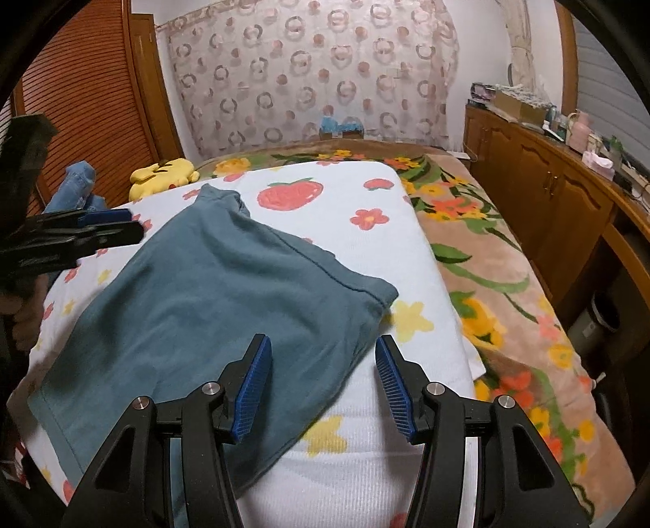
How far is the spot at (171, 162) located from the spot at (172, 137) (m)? 1.005 meters
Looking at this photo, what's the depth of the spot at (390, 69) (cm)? 133.6 centimeters
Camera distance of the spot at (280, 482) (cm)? 8.9 centimeters
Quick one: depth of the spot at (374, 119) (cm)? 164.3 centimeters
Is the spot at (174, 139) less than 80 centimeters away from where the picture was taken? No
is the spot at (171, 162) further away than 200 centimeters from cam No
